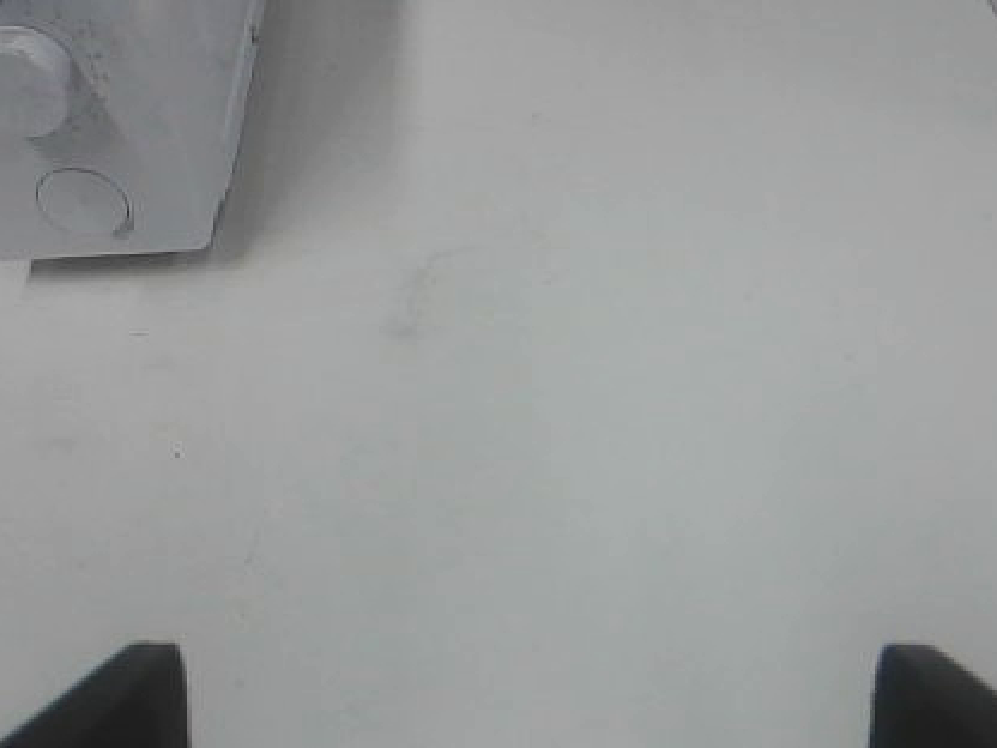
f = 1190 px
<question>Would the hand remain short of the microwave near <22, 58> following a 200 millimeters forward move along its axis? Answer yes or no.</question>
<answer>Yes</answer>
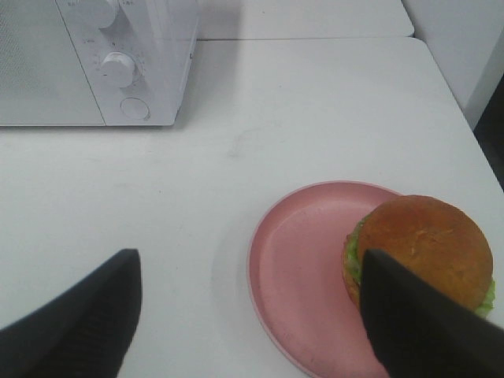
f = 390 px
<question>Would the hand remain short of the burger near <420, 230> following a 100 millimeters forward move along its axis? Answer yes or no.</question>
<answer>Yes</answer>
